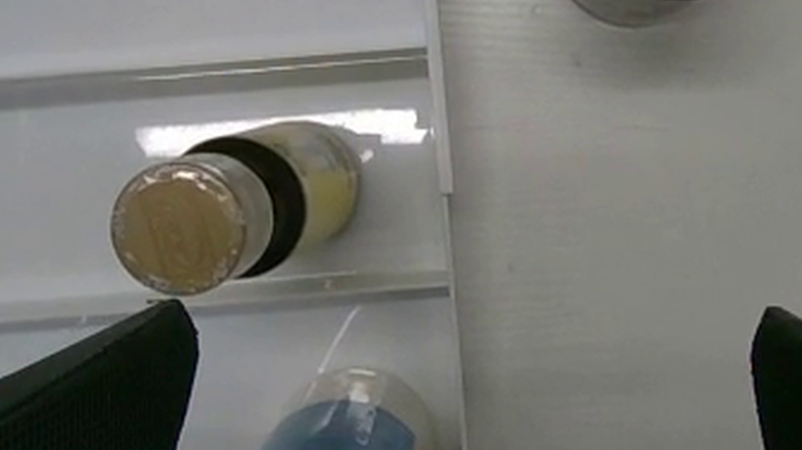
What about the tray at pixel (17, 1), within 100 millimeters of the jaw tips?
No
